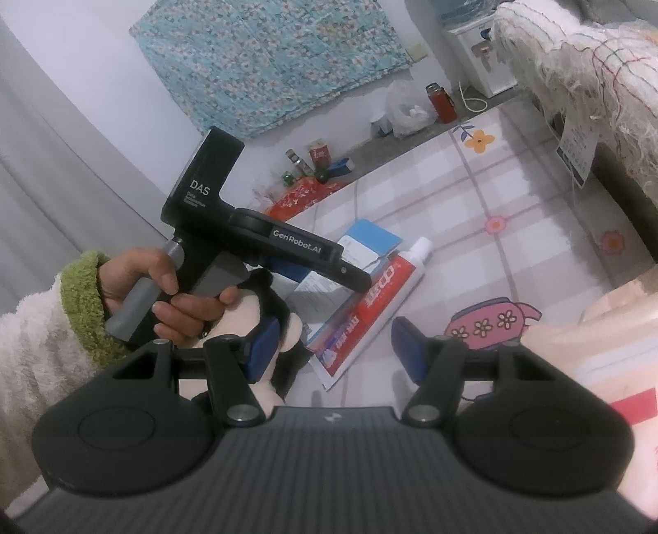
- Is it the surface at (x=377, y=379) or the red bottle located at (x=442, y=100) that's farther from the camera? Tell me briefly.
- It would be the red bottle located at (x=442, y=100).
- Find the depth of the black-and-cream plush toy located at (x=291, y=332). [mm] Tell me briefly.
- Close to 256 millimetres.
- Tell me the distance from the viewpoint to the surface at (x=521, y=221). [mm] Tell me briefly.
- Maybe 221 millimetres.
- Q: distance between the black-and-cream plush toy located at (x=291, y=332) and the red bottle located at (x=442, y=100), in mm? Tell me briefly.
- Approximately 1296 millimetres.
